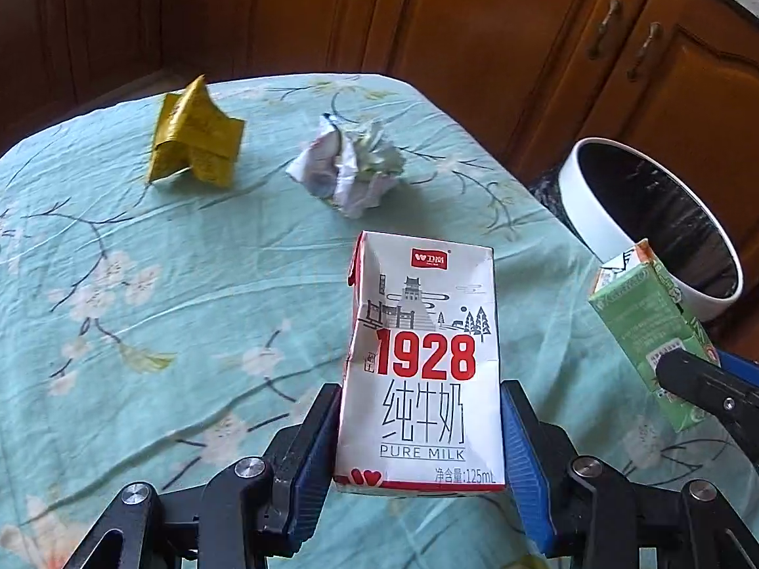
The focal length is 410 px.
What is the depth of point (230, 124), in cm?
21.6
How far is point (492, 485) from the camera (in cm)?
9.9
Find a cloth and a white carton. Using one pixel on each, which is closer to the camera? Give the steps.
Cloth: pixel (106, 329), depth ≈ 15.2 cm
White carton: pixel (420, 389), depth ≈ 11.2 cm
Compare the depths: 11.2 < 15.2
Closer: white carton
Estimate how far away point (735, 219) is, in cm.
53.2
